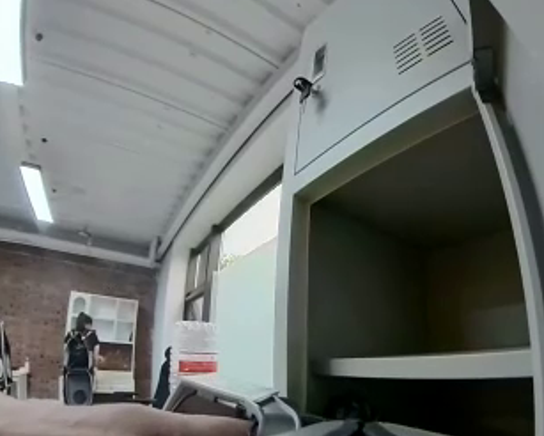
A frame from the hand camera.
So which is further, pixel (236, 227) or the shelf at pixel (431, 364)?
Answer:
That's pixel (236, 227).
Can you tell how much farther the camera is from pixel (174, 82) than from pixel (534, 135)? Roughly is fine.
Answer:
Pixel (174, 82) sits 1.9m further back.
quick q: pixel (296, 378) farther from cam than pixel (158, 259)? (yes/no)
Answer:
No
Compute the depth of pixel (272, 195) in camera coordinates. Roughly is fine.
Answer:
Approximately 2.5m.
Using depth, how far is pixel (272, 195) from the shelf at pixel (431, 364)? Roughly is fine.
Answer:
It comes to 2.4m.
